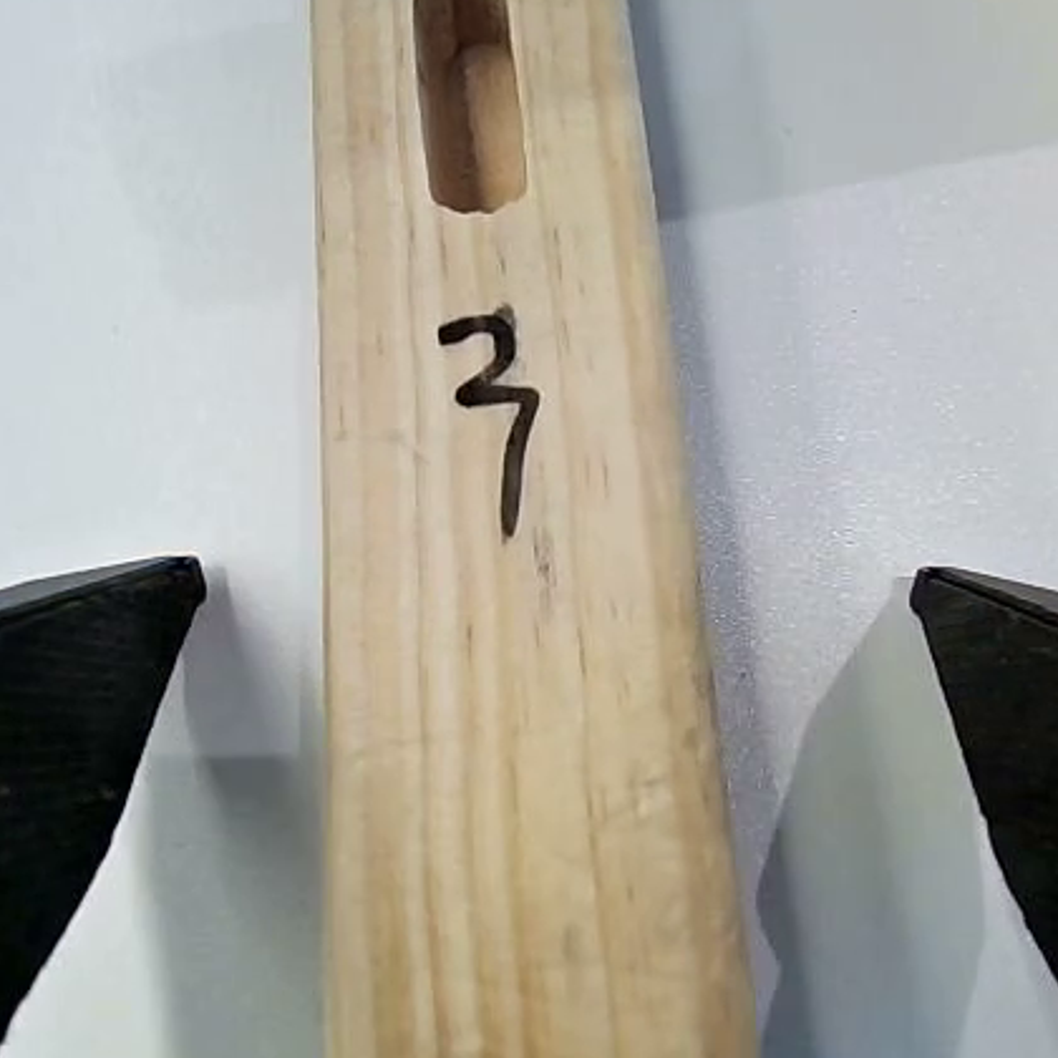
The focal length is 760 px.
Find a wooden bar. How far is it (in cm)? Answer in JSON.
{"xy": [532, 880], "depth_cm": 6.7}
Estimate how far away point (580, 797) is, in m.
0.069
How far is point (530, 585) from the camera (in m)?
0.075
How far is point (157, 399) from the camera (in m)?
0.113
